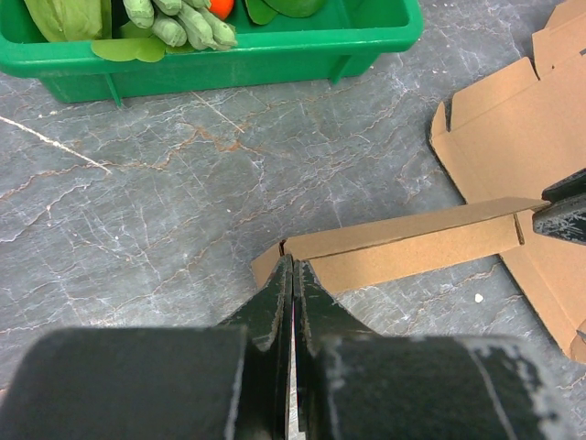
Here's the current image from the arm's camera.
- Is distance camera to the point at 465,38 smaller than 600 millimetres? Return a boolean.
- True
- the depth at the point at 538,160? Roughly is fine. Don't use digits.
- Three hundred twenty millimetres.
- how far away is the point at 426,329 from the camera in this shot
Roughly is fine. Don't use digits.
- Two hundred fifty-six millimetres.
- Is the point at 202,401 more than 10 millimetres from where the picture was taken? Return a boolean.
- True
- Which is the more distant of the point at 436,320 and the point at 392,30?
- The point at 436,320.
- Estimate the camera's range to the point at 299,201. Roughly is fine. Don't use digits.
- Two hundred fifty-one millimetres.
